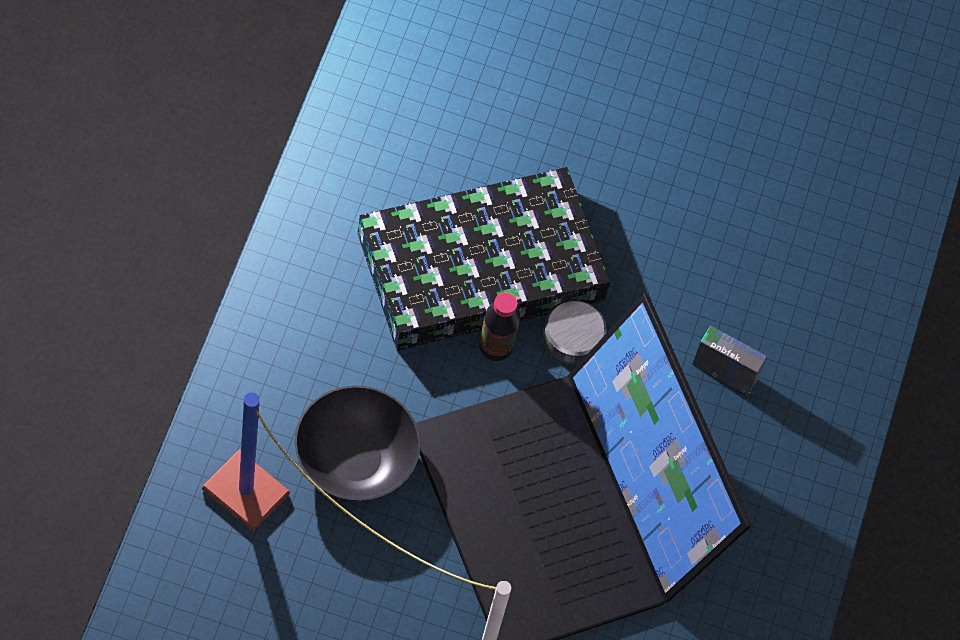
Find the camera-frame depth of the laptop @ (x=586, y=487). The estimated depth of the laptop @ (x=586, y=487) from the camera is 12.6 ft.
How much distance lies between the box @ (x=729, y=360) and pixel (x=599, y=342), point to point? Measured point to point, the box @ (x=729, y=360) and pixel (x=599, y=342) are 0.6 ft apart.
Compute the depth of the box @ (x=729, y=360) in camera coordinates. The range from the camera to the box @ (x=729, y=360) is 12.8 ft.
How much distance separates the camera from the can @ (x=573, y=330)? The distance from the camera to the can @ (x=573, y=330) is 12.9 ft.
